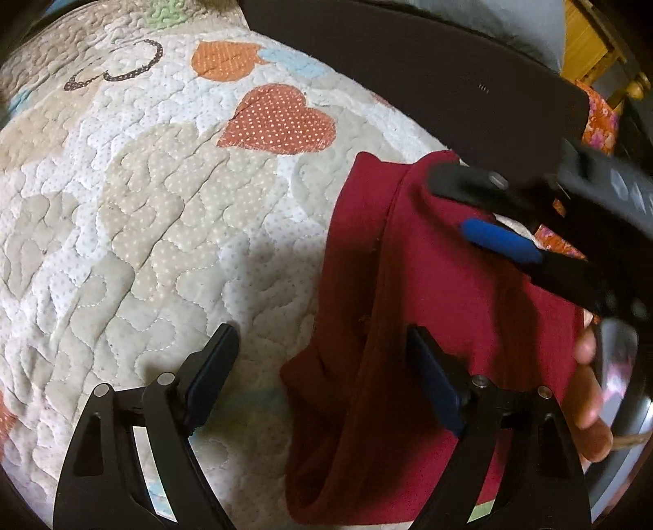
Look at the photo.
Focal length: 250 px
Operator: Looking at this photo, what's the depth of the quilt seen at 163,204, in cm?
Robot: 11.6 centimetres
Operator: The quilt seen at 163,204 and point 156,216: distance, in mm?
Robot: 8 millimetres
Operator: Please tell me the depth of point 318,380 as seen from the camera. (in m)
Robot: 0.108 metres
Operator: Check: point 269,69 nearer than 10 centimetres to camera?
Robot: no
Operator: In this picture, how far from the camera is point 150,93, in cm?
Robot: 12.7 centimetres
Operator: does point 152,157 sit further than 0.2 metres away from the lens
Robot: no
